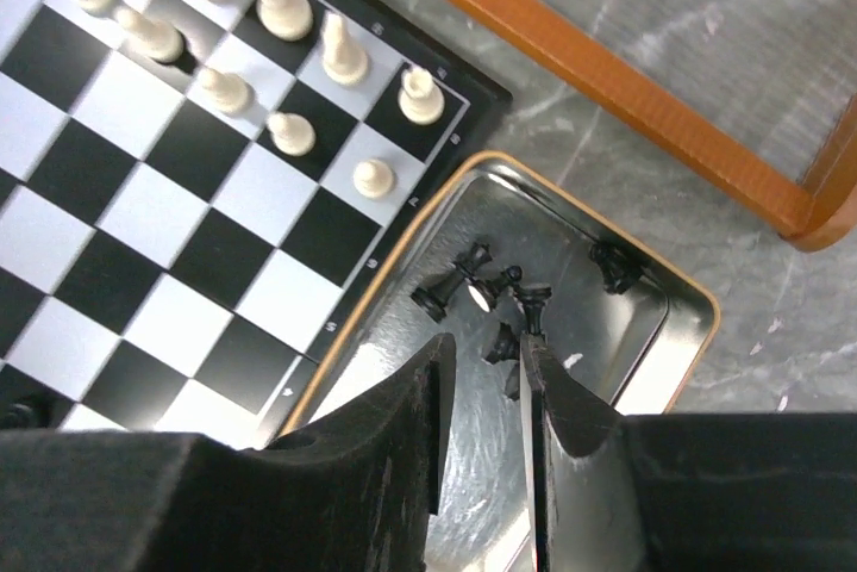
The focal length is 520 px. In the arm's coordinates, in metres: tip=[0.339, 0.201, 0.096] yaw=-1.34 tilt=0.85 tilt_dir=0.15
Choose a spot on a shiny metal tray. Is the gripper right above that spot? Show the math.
Shiny metal tray: pixel (632, 336)
Going straight down, the gripper lands at: (477, 320)
Offset right in the image: about 0.074 m
Offset up in the image: about -0.008 m
Image right, in the arm's axes = (cos(yaw), sin(yaw)) = (cos(-1.34), sin(-1.34)) = (0.229, -0.973)
Image up, in the arm's axes = (-sin(yaw), cos(yaw)) = (0.973, 0.229)
Move = offset right * image right + offset up * image up = 0.074 * (0.229, -0.973) + (-0.008) * (0.973, 0.229) = (0.009, -0.074) m
Goal = tip + move = (0.339, 0.201) + (0.009, -0.074) = (0.348, 0.127) m
Length of the move = sqrt(0.009^2 + (-0.074)^2) = 0.075 m
Lined up (within 0.02 m)? 0.075 >= 0.02, so no
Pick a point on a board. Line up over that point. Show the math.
Board: pixel (191, 244)
Going straight down, the gripper lands at: (477, 320)
Offset right in the image: about -0.118 m
Offset up in the image: about 0.033 m
Image right, in the arm's axes = (cos(yaw), sin(yaw)) = (cos(-1.34), sin(-1.34)) = (0.229, -0.973)
Image up, in the arm's axes = (-sin(yaw), cos(yaw)) = (0.973, 0.229)
Move = offset right * image right + offset up * image up = -0.118 * (0.229, -0.973) + 0.033 * (0.973, 0.229) = (0.005, 0.122) m
Goal = tip + move = (0.339, 0.201) + (0.005, 0.122) = (0.344, 0.323) m
Length of the move = sqrt(0.005^2 + 0.122^2) = 0.122 m
Lined up to begin with (within 0.02 m)? 0.122 >= 0.02, so no
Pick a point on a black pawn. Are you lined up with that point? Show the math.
Black pawn: pixel (432, 297)
Going straight down, the gripper lands at: (477, 320)
Offset right in the image: about -0.019 m
Offset up in the image: about 0.012 m
Image right, in the arm's axes = (cos(yaw), sin(yaw)) = (cos(-1.34), sin(-1.34)) = (0.229, -0.973)
Image up, in the arm's axes = (-sin(yaw), cos(yaw)) = (0.973, 0.229)
Move = offset right * image right + offset up * image up = -0.019 * (0.229, -0.973) + 0.012 * (0.973, 0.229) = (0.007, 0.021) m
Goal = tip + move = (0.339, 0.201) + (0.007, 0.021) = (0.346, 0.222) m
Length of the move = sqrt(0.007^2 + 0.021^2) = 0.022 m
Lined up (within 0.02 m)? 0.022 >= 0.02, so no
